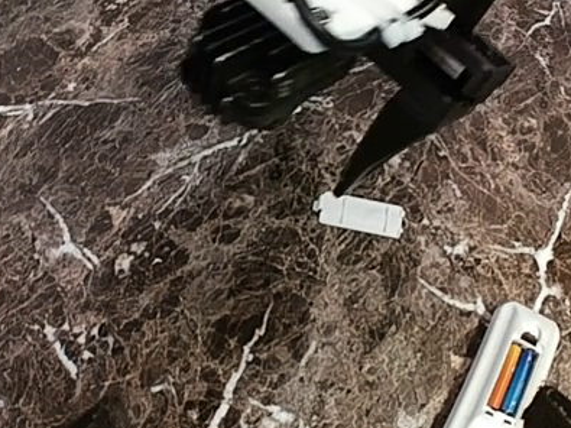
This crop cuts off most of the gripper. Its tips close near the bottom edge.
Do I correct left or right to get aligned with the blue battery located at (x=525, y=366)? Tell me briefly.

Looks like right.

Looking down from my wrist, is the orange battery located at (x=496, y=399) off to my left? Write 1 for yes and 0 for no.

0

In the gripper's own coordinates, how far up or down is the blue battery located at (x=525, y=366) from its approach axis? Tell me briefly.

It's 138 millimetres down.

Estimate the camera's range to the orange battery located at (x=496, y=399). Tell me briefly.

The orange battery located at (x=496, y=399) sits about 258 millimetres away.

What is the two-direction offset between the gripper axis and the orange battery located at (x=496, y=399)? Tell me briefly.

It's 102 millimetres to the right and 146 millimetres down.

